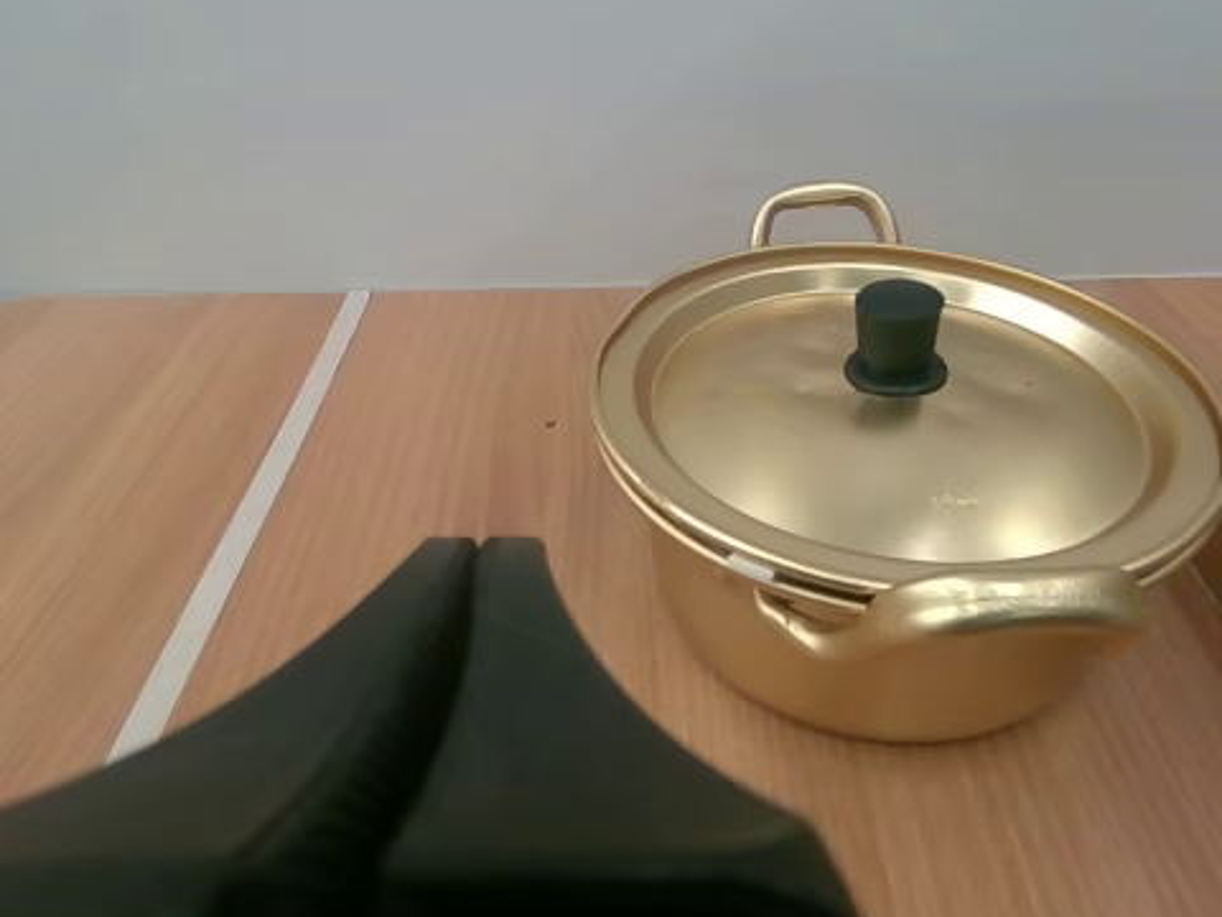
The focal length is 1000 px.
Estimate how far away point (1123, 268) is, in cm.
47.7
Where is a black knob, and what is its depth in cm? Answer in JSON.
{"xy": [894, 360], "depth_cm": 26.5}
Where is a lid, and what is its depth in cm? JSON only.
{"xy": [856, 421], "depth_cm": 25.9}
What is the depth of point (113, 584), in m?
0.327
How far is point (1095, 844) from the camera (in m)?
0.234
